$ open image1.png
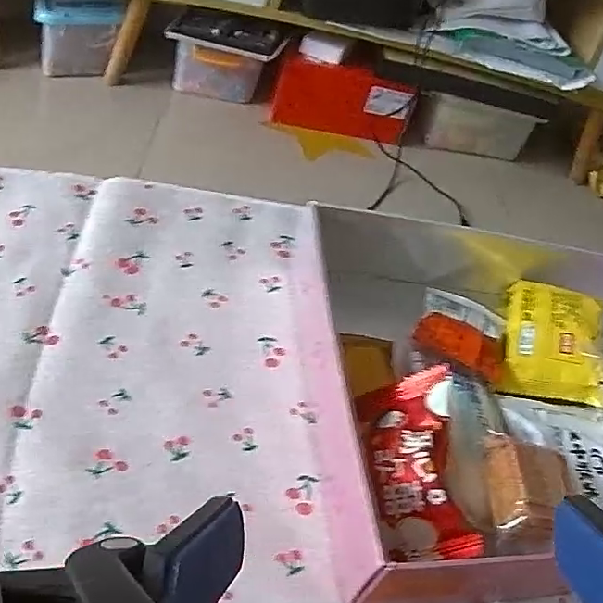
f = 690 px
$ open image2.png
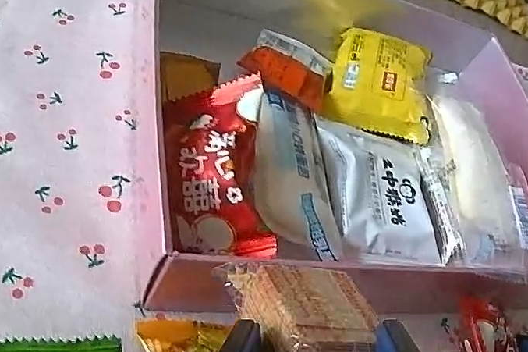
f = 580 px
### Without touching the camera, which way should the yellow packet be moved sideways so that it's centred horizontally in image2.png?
left

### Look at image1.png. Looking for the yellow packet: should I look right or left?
right

